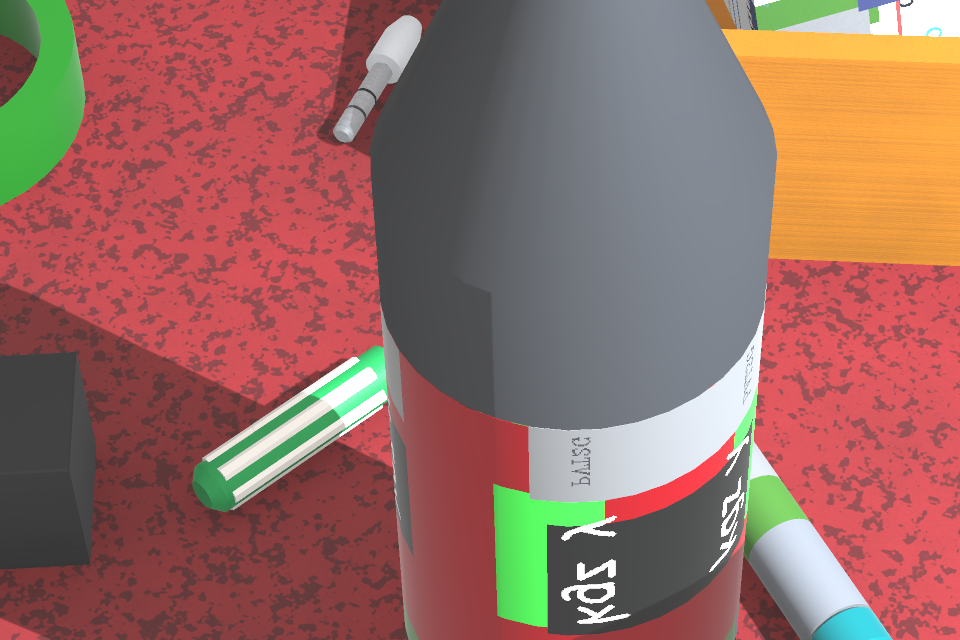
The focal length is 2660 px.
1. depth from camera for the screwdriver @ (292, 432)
roughly 67.5 cm
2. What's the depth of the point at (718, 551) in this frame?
roughly 55.1 cm
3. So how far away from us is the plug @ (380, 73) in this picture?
roughly 76.9 cm
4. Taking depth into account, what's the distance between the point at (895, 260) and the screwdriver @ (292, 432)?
roughly 17.5 cm
